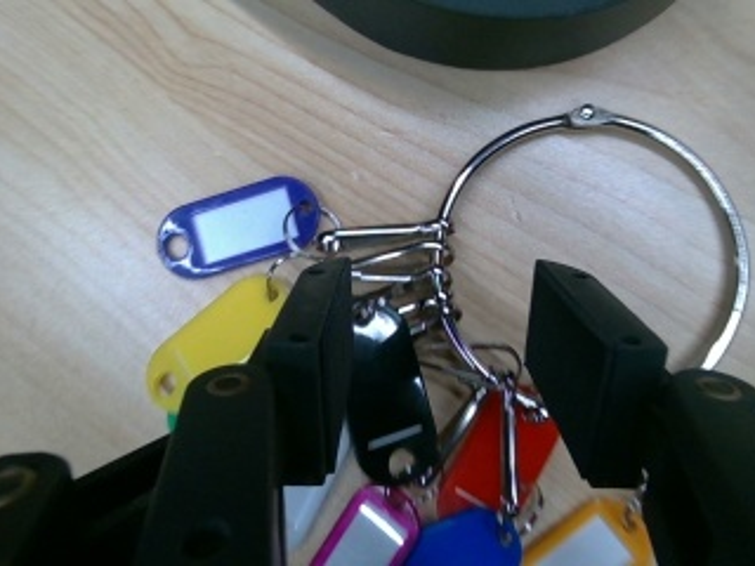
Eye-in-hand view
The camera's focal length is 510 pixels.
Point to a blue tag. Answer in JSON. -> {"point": [237, 222]}
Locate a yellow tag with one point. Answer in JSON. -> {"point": [213, 343]}
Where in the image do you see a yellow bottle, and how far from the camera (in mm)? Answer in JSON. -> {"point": null, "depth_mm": null}
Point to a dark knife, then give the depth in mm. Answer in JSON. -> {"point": null, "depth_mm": null}
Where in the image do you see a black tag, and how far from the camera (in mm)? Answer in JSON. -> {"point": [385, 390], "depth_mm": 126}
